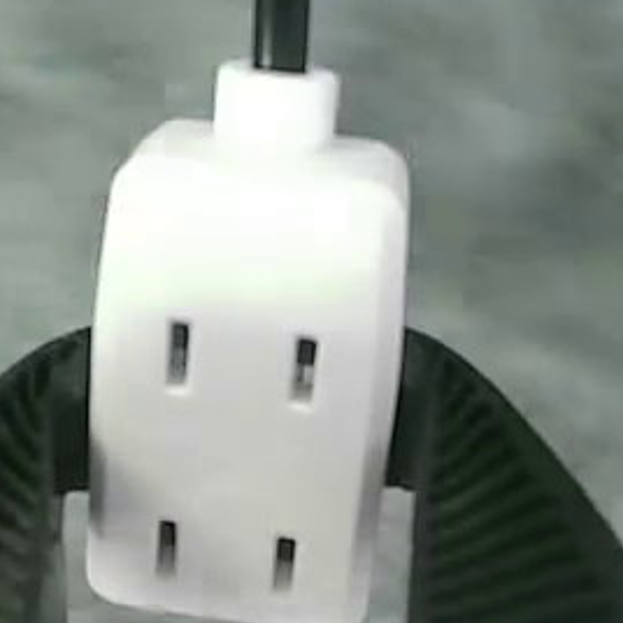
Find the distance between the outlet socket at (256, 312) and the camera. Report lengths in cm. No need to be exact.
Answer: I'd say 10 centimeters.
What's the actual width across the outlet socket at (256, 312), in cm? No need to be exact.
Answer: Approximately 3 centimeters.
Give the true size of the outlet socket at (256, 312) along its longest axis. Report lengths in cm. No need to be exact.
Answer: About 6 centimeters, I think.
